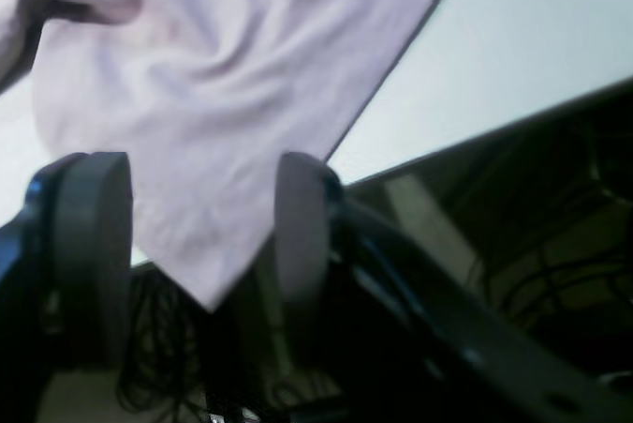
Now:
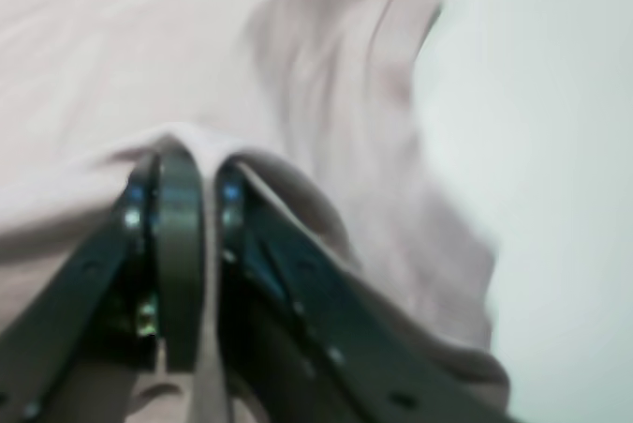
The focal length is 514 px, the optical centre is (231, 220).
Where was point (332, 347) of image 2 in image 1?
on the gripper
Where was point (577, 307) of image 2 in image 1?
out of view
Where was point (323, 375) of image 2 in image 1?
on the gripper
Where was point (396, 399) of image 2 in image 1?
on the gripper
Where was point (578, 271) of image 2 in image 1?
out of view
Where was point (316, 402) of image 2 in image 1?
on the gripper
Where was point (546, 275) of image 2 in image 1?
out of view
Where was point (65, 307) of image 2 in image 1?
on the gripper
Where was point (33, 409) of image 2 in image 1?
on the gripper
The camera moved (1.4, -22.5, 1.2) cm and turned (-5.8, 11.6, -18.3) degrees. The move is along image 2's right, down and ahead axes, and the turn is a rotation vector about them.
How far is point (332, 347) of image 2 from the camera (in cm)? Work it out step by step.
In image 1: it moves with the camera, so can't triangulate
Depth ≈ 6.6 cm
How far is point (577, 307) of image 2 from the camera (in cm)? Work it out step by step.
In image 1: out of view, so can't triangulate
Depth ≈ 18.6 cm
